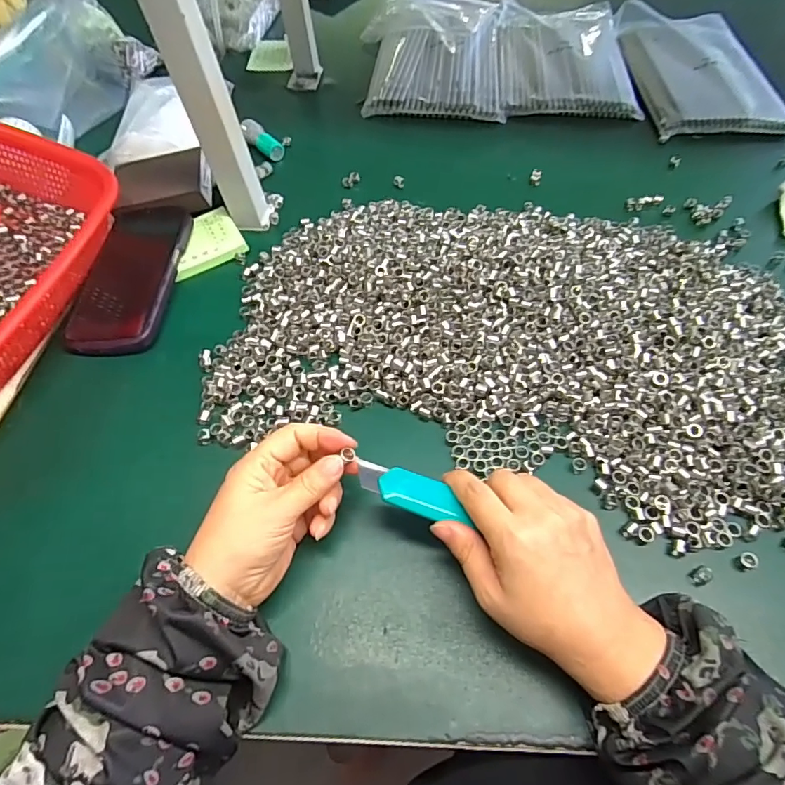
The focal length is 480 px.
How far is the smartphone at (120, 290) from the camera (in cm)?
45.3
